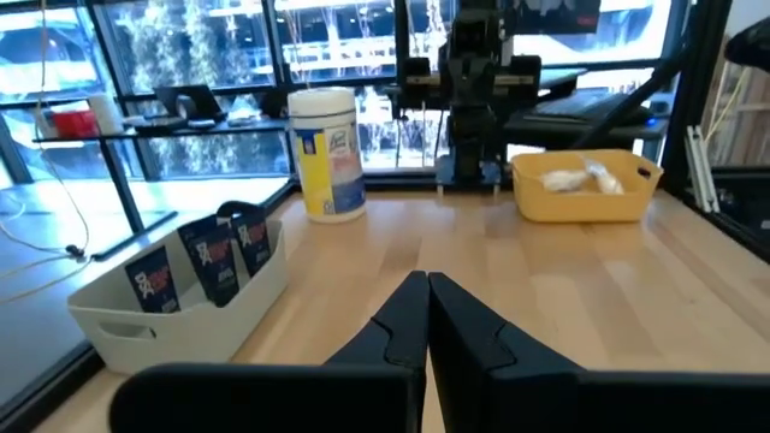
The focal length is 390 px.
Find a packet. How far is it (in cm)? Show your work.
Position in the image: (148, 271)
Endpoints: (134, 288), (172, 278)
Apparent size = sqrt((172 - 134)^2 + (288 - 278)^2) = 39 px
True size ≈ 3.6 cm
Distance = focal length * true size / apparent size = 390 * 3.6 / 39 = 36.0 cm
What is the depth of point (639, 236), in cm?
54.8
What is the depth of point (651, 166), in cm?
59.1
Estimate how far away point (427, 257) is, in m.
0.533
